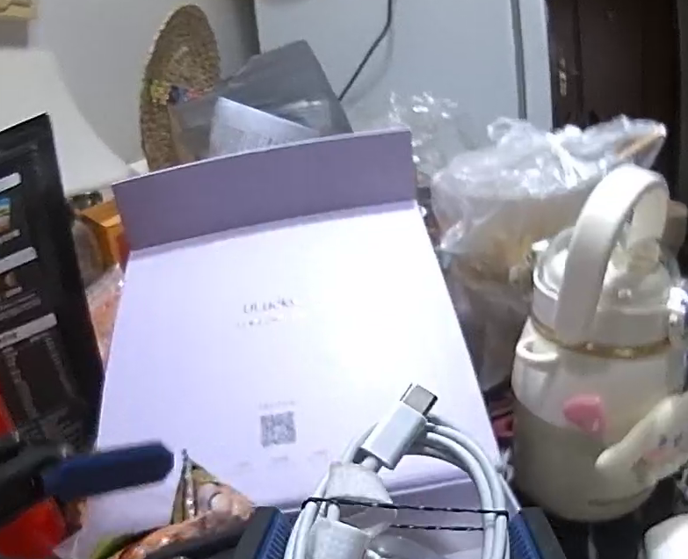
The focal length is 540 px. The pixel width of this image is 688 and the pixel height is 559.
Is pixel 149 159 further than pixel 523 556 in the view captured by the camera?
Yes

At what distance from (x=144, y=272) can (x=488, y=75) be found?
699 mm

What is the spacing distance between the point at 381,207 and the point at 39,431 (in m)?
0.30

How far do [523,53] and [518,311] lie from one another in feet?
2.07

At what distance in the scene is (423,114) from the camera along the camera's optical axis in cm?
63.9

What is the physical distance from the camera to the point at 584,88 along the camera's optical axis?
3248mm

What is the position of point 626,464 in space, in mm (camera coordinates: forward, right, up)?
(216, 132, -83)

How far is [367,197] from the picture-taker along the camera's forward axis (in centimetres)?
40.0

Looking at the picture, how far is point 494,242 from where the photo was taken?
35.7 centimetres

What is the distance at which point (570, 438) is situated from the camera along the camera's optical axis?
0.24m

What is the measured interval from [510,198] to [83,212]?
420 millimetres

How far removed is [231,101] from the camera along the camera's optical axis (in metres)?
0.52

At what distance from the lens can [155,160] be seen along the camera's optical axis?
575mm

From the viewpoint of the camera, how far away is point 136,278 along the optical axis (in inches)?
14.83

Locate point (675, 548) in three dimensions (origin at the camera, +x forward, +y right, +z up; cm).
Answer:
(21.1, 16.7, -13.0)

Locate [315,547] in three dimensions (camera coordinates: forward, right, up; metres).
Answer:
(0.109, -0.007, -0.058)

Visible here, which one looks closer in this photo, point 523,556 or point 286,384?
point 523,556

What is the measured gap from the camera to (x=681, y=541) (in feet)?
0.69

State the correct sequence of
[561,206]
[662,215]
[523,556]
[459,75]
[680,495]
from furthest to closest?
[459,75], [561,206], [680,495], [662,215], [523,556]

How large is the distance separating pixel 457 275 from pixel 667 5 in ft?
12.05

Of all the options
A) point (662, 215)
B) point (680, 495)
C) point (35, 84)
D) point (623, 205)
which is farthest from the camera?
point (35, 84)

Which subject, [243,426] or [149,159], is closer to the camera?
[243,426]

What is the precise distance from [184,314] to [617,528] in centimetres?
30.2
